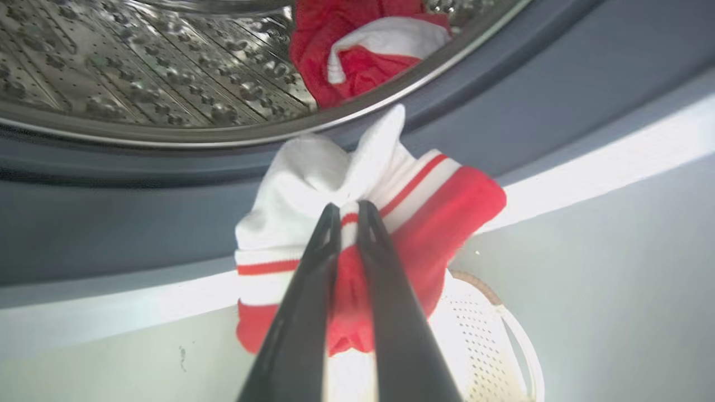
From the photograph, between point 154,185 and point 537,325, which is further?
point 537,325

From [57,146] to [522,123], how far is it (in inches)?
10.02

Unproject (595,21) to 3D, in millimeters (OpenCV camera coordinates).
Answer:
(118, -85, 128)

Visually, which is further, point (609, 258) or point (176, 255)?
point (609, 258)

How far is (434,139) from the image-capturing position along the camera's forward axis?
0.193 metres

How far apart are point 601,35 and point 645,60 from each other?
2.6cm

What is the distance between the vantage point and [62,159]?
13.3 centimetres

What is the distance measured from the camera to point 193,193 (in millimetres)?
173

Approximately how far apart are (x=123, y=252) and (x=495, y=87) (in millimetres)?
234

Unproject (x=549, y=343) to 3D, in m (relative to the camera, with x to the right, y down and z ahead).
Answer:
(0.335, 0.260, 0.459)

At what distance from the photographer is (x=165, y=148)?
6.91 inches

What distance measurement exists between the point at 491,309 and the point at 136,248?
373mm

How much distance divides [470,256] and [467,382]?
204 mm

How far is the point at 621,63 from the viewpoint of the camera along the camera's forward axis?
119mm

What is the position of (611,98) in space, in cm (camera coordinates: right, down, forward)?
(12.1, -4.5, 12.4)

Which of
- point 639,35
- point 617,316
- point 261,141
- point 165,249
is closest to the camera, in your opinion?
point 639,35

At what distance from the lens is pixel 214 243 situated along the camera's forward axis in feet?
0.527

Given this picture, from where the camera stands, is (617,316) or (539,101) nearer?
(539,101)

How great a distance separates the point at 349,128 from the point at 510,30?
0.125m

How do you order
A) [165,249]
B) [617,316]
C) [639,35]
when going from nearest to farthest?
1. [639,35]
2. [165,249]
3. [617,316]

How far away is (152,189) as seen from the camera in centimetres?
15.9

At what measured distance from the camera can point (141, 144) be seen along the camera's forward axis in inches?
6.58

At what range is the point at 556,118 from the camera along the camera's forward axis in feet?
0.482
